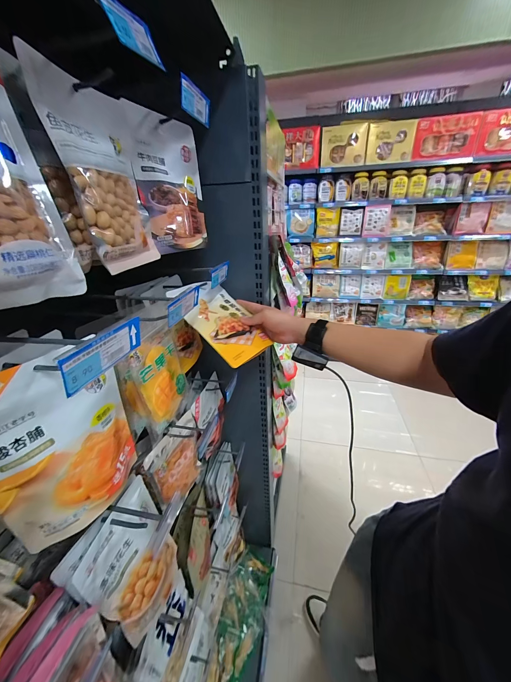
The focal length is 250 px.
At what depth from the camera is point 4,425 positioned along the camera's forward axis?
26.4 cm

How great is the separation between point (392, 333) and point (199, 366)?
1.847ft

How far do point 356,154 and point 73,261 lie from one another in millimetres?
2430

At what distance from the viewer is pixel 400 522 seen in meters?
0.44

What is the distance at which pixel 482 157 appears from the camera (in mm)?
1712

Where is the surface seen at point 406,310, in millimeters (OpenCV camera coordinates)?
(1512, -328, 2409)

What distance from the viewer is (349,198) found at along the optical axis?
2.07m

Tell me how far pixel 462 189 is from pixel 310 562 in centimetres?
274.8

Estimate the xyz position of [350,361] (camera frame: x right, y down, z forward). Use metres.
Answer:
(0.192, 0.037, 0.493)

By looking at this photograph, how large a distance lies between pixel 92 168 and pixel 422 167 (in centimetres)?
248.3

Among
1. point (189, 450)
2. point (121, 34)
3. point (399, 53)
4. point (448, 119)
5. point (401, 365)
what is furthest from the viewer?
point (448, 119)

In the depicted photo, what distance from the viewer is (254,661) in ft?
3.11

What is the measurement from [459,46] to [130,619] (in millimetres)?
2903

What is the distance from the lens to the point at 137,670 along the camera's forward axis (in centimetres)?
51.2

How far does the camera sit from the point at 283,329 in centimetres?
52.8

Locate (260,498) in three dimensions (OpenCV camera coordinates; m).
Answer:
(0.027, 0.695, 1.152)

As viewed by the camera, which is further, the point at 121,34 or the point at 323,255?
the point at 323,255

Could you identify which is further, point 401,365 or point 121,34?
point 401,365

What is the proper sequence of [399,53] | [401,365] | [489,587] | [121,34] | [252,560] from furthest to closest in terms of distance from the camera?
[399,53]
[252,560]
[401,365]
[489,587]
[121,34]

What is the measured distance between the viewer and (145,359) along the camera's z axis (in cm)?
43.3

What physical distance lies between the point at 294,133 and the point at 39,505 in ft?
8.83

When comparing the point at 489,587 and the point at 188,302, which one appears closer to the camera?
the point at 489,587

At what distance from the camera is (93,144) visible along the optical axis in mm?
297
